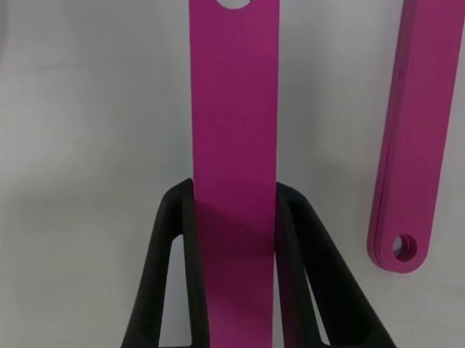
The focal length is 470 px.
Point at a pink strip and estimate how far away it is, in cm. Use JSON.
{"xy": [232, 33], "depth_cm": 10.2}
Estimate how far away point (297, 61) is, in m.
0.15
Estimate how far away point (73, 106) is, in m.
0.13
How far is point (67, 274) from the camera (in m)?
0.14
